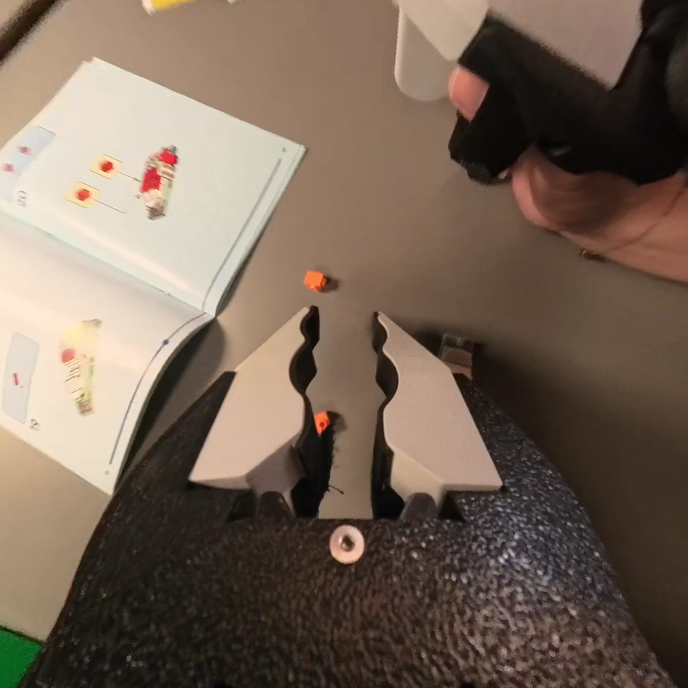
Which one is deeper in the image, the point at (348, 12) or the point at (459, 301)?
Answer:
point at (348, 12)
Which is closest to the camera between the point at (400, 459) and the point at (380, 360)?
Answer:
point at (400, 459)
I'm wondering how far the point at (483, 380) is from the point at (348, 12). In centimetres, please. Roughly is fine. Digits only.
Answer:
27
